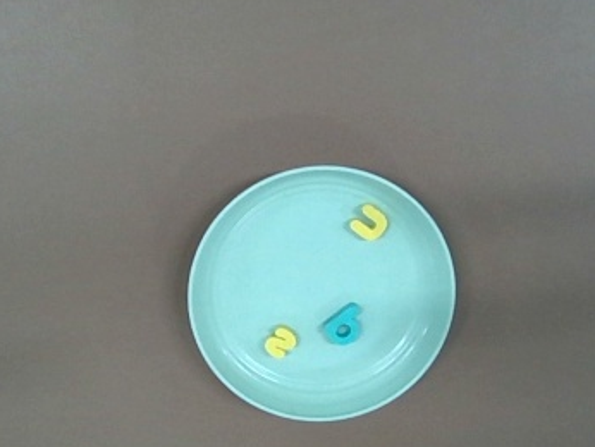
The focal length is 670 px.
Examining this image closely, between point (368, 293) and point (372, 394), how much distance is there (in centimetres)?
8.0

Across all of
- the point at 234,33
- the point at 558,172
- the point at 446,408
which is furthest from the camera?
the point at 446,408

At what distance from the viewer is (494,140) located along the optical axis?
19.51 inches

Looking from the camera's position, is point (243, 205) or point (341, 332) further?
point (341, 332)

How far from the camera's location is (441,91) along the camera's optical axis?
0.487m

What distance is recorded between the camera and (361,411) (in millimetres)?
509

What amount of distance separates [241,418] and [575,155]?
0.329 metres

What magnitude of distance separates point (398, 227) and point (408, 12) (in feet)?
0.499

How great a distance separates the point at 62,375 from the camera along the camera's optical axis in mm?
517

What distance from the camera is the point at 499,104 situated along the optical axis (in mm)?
490

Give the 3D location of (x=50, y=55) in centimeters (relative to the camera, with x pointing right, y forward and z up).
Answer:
(-17.2, 46.8, 11.7)

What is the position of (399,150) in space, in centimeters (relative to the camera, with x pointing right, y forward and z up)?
(7.5, 49.4, 5.3)

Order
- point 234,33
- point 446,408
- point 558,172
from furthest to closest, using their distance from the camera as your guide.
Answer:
1. point 446,408
2. point 558,172
3. point 234,33

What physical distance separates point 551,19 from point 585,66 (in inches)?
1.68

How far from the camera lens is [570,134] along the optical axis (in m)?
0.497

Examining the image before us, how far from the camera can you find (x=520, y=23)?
0.480 meters

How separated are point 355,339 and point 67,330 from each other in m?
0.223

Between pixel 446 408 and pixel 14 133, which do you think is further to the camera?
pixel 446 408

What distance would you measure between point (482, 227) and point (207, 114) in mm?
223

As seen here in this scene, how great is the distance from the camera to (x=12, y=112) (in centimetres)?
47.4

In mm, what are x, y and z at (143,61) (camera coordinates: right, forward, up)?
(-108, 472, 113)

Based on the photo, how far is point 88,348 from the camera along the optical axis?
0.514 meters

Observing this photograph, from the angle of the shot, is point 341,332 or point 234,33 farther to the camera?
point 341,332
